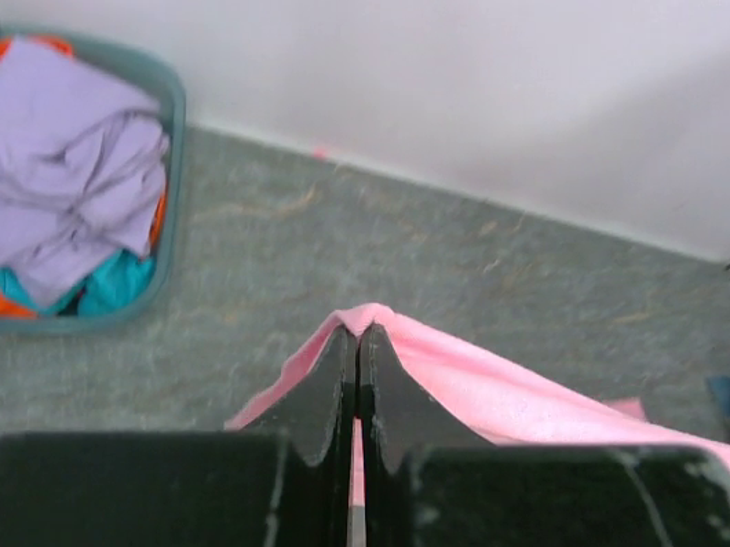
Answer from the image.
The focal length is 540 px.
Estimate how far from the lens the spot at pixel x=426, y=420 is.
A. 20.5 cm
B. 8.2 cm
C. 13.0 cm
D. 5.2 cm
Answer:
B.
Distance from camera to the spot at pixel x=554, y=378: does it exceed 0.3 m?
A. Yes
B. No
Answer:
A.
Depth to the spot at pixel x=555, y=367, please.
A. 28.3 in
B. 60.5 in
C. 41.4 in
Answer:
A.
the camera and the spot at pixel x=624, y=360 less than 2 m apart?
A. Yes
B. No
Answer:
A.
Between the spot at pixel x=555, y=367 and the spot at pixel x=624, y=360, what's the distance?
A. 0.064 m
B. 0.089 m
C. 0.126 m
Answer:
C.
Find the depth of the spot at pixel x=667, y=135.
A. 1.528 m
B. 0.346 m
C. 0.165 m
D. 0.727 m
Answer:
D.
